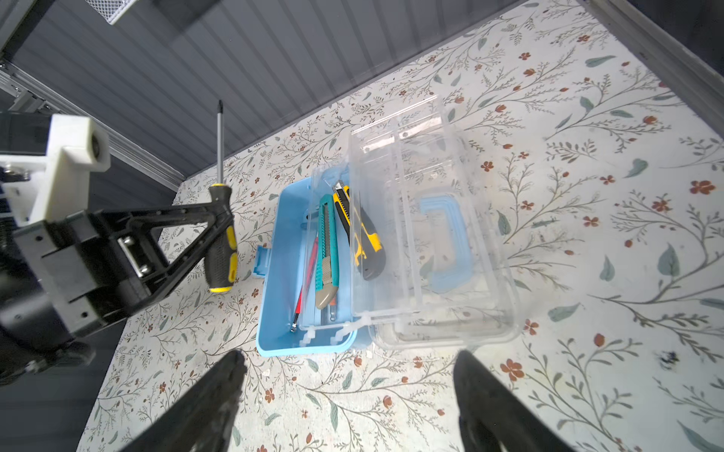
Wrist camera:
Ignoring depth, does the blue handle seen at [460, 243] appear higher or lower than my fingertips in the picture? In the picture, the blue handle seen at [460, 243] appears higher than the fingertips.
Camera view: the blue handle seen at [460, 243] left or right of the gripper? Relative to my fingers, the blue handle seen at [460, 243] is on my right.
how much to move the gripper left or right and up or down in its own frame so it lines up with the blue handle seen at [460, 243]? The alignment correction needed for the blue handle seen at [460, 243] in the end effector's frame is 155 millimetres right and 94 millimetres down.
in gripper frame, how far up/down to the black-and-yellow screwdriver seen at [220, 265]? For the arm to point straight at the black-and-yellow screwdriver seen at [220, 265], its up/down shift in the tool frame is 38 millimetres down.
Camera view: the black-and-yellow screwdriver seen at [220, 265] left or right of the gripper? Relative to my fingers, the black-and-yellow screwdriver seen at [220, 265] is on my left.
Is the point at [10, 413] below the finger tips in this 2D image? Yes.
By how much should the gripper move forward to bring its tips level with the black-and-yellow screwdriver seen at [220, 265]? To be level with the black-and-yellow screwdriver seen at [220, 265], the gripper must still advance 111 millimetres.
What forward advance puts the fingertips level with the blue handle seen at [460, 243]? Along where the gripper points, the separation between its tips and the blue handle seen at [460, 243] is 232 millimetres.
